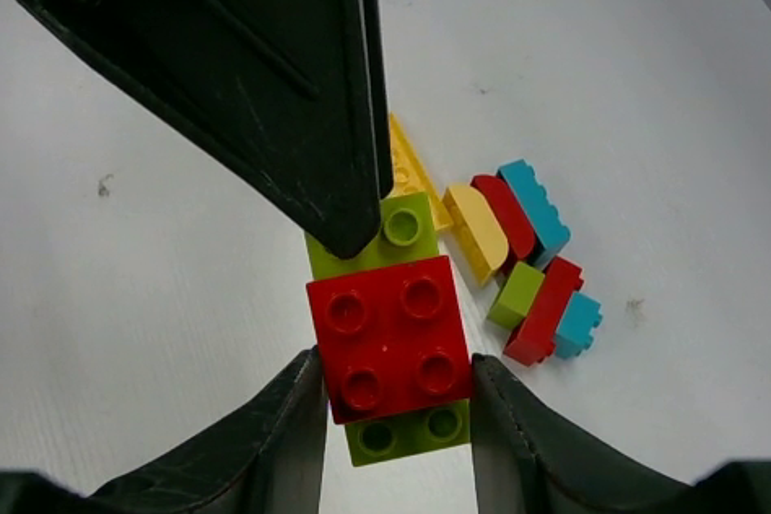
If the smaller lime brick at column 513, row 303 were nudged slightly to the right from the camera's view, would the smaller lime brick at column 513, row 303 and the red lego at column 391, row 335 end up closer together or further apart?
Further apart.
Rebuilding this photo as paper cutout layers, should the smaller lime brick at column 513, row 303 be placed behind the lime green lego at column 405, row 239?
Yes.
A list sorted from nearest to farthest from the camera puts the lime green lego at column 405, row 239 before the smaller lime brick at column 513, row 303. Is that order wrong or correct?
Correct.
In a right-to-left scan of the image, is the smaller lime brick at column 513, row 303 met before or after the midpoint?
Before.
